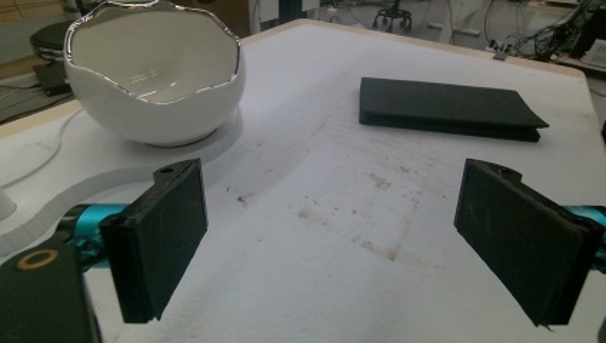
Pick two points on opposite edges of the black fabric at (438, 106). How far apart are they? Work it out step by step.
Actual size: about 18.9 cm
Edge pixels: (360, 99), (539, 117)
Size in pixels = sqrt((539 - 360)^2 + (117 - 99)^2) = 180 px
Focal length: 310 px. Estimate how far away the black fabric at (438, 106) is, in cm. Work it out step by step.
Distance from the camera = focal length * actual size / size in pixels = 310 * 18.9 / 180 = 32.5 cm
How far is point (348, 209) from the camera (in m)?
0.239
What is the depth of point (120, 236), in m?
0.062
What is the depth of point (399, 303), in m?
0.180
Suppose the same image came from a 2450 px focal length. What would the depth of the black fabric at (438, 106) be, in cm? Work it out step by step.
Distance from the camera = focal length * actual size / size in pixels = 2450 * 18.9 / 180 = 257.2 cm
